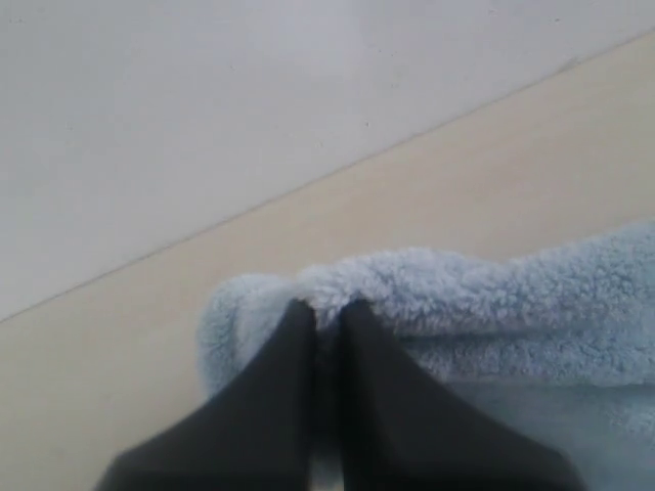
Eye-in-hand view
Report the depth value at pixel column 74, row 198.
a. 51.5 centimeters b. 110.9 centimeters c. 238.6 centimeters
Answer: a. 51.5 centimeters
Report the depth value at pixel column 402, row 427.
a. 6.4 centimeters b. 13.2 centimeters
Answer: a. 6.4 centimeters
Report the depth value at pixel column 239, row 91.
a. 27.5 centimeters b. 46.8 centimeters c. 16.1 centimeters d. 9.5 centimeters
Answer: b. 46.8 centimeters
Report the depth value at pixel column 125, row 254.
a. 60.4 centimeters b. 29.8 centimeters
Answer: a. 60.4 centimeters
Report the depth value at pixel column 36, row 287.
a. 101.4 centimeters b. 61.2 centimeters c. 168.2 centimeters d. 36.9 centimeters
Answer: b. 61.2 centimeters
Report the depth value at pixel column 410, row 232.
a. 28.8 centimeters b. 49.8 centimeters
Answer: b. 49.8 centimeters
